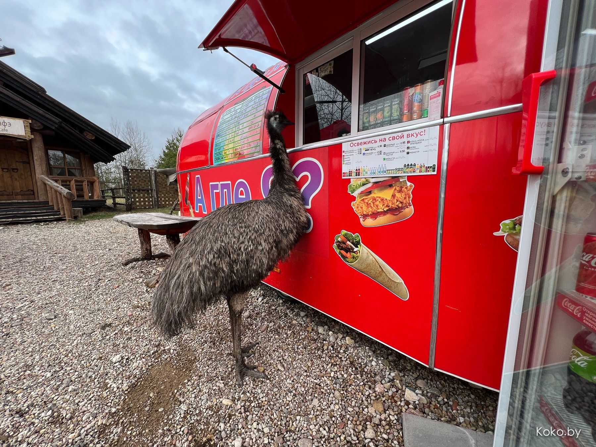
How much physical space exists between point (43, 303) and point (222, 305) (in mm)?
3034

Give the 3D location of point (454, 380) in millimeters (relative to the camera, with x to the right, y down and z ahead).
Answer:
(1399, 1405, 2125)

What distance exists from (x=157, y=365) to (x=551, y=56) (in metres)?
3.79

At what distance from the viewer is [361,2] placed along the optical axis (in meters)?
1.88

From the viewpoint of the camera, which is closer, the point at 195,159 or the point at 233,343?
the point at 233,343

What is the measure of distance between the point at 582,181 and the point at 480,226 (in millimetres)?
556

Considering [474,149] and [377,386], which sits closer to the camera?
[474,149]

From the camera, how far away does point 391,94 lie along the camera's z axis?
203 cm

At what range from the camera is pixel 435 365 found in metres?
1.83

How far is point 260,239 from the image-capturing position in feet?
7.30

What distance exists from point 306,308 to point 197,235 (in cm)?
201

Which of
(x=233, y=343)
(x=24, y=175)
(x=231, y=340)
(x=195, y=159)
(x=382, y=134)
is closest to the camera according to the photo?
(x=382, y=134)

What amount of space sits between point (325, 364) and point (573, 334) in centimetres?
191

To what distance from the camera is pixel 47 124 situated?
11367 millimetres

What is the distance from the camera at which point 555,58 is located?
1.04 m

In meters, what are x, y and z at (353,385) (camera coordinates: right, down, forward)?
(0.51, 1.49, 2.17)

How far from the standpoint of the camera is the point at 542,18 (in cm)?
124

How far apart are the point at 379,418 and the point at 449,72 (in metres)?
2.59

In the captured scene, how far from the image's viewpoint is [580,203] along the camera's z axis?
1.04 metres

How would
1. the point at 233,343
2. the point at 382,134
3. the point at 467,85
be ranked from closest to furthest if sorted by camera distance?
1. the point at 467,85
2. the point at 382,134
3. the point at 233,343

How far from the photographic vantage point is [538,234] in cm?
113

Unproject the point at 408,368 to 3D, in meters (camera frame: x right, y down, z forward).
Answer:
(1.07, 1.41, 2.31)

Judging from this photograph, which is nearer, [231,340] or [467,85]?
[467,85]
